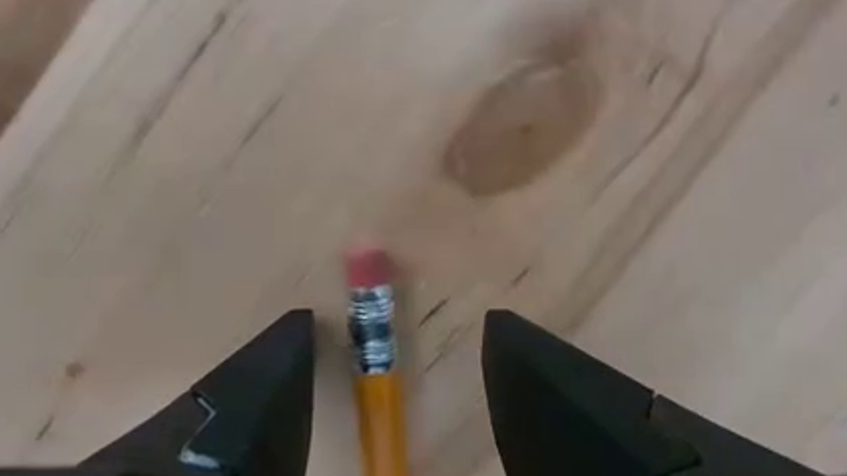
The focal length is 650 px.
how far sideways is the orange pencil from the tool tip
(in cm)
About 0.5 centimetres left, I think.

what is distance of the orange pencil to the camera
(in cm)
10.8 centimetres or so.

